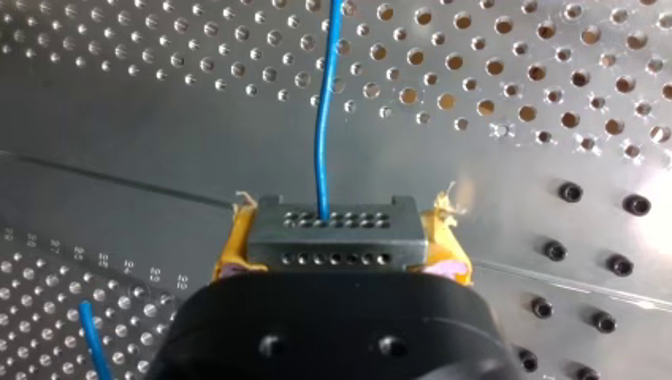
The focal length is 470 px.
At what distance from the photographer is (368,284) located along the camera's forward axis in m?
0.08

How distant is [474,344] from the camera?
0.07m

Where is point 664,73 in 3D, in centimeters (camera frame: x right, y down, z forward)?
(15.4, -5.7, 22.0)

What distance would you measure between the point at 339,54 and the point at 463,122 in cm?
7.6

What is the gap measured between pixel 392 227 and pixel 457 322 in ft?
0.14

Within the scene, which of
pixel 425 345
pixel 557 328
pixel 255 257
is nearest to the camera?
pixel 425 345

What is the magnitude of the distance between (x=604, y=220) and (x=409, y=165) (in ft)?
0.33

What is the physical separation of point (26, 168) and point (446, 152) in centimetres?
28.0

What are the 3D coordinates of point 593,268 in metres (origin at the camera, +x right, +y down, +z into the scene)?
(0.129, 0.036, 0.238)

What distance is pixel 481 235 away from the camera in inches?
9.86

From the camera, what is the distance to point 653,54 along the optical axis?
22.1 centimetres

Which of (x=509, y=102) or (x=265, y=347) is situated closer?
(x=265, y=347)

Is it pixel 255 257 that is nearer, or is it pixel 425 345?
pixel 425 345

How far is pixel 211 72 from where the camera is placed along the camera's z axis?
0.922 ft

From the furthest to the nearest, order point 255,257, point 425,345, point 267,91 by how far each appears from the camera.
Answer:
point 267,91
point 255,257
point 425,345

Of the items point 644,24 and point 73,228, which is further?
point 73,228

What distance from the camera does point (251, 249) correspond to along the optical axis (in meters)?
0.11

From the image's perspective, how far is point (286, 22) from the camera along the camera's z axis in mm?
266

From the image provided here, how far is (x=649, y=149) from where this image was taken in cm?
22.6

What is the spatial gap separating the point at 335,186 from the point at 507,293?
0.11 m

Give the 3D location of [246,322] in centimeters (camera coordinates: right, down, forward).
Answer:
(-1.4, 2.0, 7.7)

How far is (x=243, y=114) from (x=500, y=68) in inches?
5.64

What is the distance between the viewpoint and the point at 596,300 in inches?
9.42
